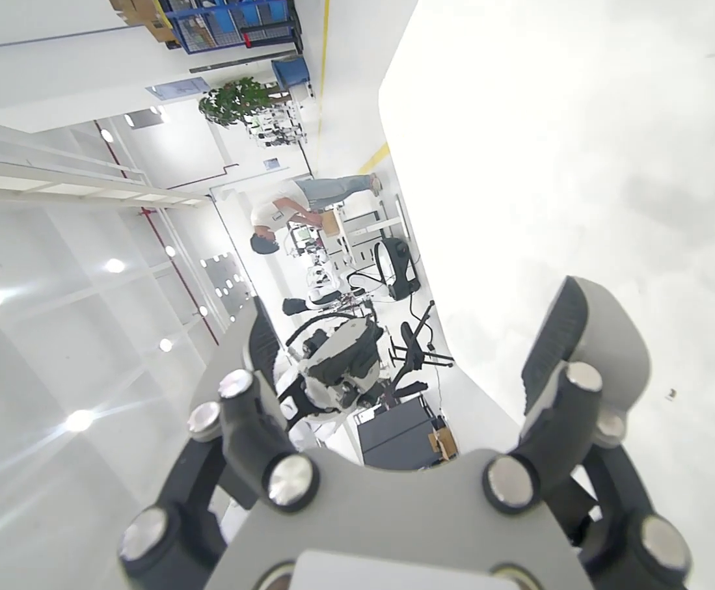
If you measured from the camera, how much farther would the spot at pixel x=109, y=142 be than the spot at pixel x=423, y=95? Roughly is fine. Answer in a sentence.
The difference in camera distance, the spot at pixel x=109, y=142 minus the spot at pixel x=423, y=95, is 535 cm.
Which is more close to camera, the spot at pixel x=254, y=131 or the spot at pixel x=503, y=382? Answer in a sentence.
Between the spot at pixel x=254, y=131 and the spot at pixel x=503, y=382, the lens is nearest to the spot at pixel x=503, y=382.
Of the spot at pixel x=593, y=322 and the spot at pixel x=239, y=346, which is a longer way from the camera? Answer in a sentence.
As for the spot at pixel x=593, y=322 and the spot at pixel x=239, y=346, the farther away is the spot at pixel x=239, y=346.
